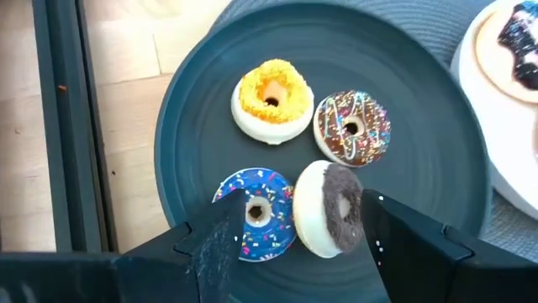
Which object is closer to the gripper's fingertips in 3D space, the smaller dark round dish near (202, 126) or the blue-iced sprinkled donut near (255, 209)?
The blue-iced sprinkled donut

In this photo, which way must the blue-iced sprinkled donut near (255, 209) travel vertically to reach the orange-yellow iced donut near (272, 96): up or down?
Up

